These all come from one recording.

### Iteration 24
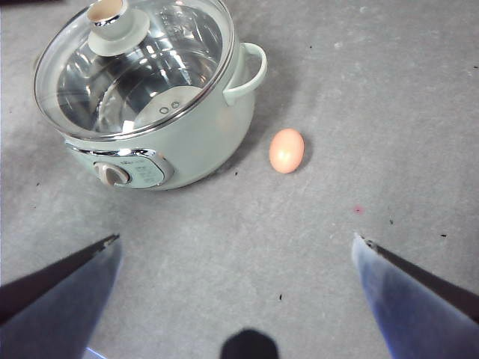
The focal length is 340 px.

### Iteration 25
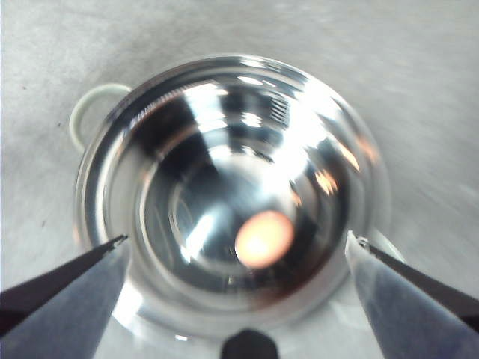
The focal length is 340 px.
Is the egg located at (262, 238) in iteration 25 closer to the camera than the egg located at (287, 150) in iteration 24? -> Yes.
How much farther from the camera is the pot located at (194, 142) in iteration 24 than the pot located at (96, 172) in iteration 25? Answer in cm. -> 9.4
